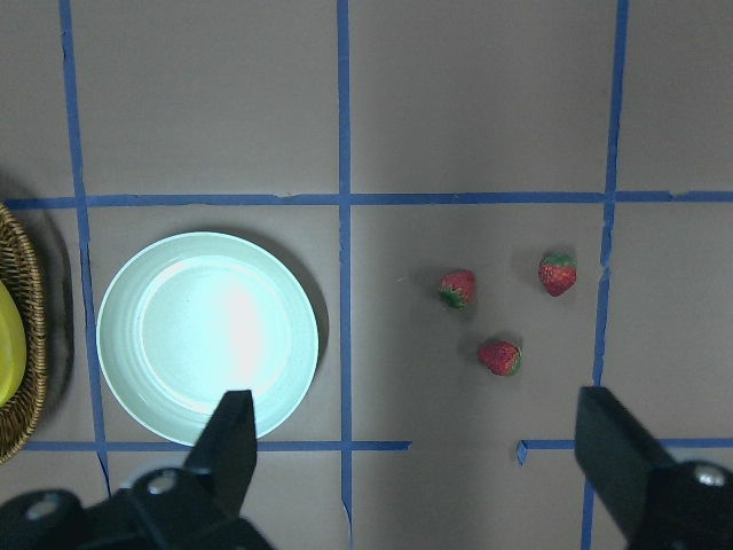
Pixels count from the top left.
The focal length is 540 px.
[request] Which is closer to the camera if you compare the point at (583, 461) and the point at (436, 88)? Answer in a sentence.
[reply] Comparing how far the point at (583, 461) and the point at (436, 88) are from the camera, the nearer is the point at (583, 461).
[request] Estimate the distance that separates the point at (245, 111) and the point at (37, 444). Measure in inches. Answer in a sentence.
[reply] The straight-line distance between the point at (245, 111) and the point at (37, 444) is 14.8 in.
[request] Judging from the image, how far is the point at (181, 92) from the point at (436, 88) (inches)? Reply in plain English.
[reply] Straight-line distance, the point at (181, 92) to the point at (436, 88): 8.7 in.
